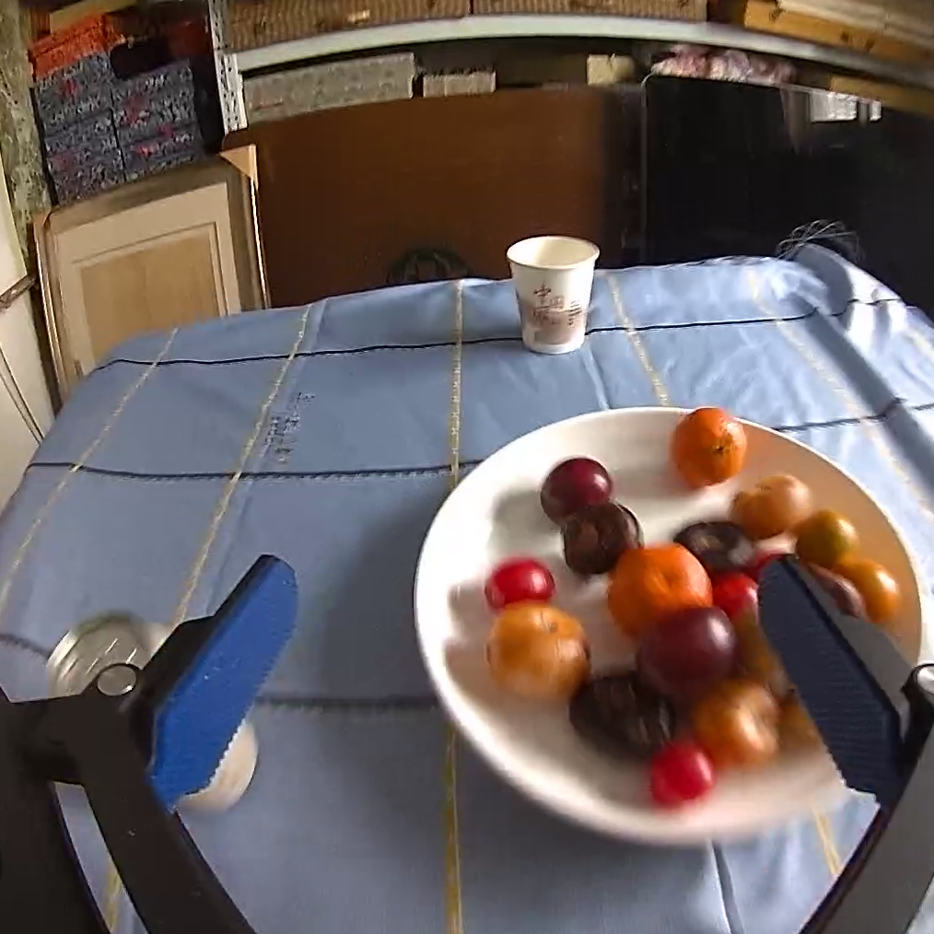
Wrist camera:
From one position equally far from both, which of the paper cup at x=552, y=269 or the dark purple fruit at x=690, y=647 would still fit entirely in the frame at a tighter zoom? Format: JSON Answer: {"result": "the dark purple fruit"}
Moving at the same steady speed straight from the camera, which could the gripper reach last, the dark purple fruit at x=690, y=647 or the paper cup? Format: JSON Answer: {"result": "the paper cup"}
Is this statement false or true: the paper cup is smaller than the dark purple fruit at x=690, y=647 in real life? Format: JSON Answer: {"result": "false"}
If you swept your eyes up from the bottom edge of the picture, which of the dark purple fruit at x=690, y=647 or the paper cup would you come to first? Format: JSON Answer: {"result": "the dark purple fruit"}
